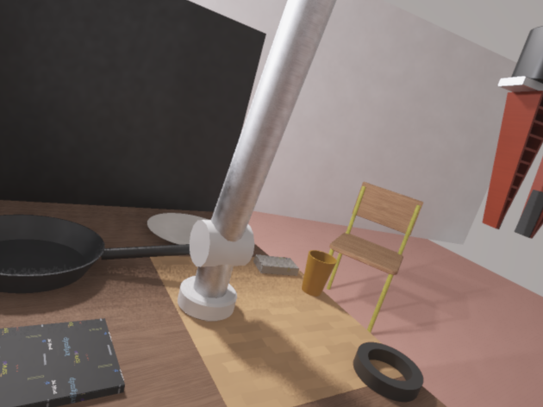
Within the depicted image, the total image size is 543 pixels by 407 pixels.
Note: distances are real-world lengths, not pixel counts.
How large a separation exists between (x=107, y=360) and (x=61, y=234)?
0.369 meters

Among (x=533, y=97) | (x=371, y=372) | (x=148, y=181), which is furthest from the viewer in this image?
(x=148, y=181)

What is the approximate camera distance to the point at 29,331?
499mm

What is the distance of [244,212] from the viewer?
1.989 feet

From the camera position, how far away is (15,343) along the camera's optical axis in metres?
0.473

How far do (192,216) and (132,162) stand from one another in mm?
222

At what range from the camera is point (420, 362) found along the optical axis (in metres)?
2.200

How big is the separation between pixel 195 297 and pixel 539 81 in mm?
555

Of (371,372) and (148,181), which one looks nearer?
(371,372)

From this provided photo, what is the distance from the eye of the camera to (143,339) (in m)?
0.561

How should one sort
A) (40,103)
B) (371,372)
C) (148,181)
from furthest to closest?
1. (148,181)
2. (40,103)
3. (371,372)

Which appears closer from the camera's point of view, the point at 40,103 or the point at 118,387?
the point at 118,387

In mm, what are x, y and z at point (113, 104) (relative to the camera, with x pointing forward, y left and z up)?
(935, 396, 247)

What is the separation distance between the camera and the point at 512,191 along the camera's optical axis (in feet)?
0.902

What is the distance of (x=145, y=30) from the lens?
0.914 m

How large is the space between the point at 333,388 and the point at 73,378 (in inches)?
14.29

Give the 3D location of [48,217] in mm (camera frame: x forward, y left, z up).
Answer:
(758, 452, -29)

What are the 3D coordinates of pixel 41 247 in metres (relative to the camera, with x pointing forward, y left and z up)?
(0.721, 0.443, -0.084)

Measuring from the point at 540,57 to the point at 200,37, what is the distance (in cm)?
89.9

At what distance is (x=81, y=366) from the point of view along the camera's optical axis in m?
0.467

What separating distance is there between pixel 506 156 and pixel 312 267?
584 millimetres

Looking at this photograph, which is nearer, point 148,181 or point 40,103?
point 40,103

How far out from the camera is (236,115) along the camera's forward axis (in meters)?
1.138
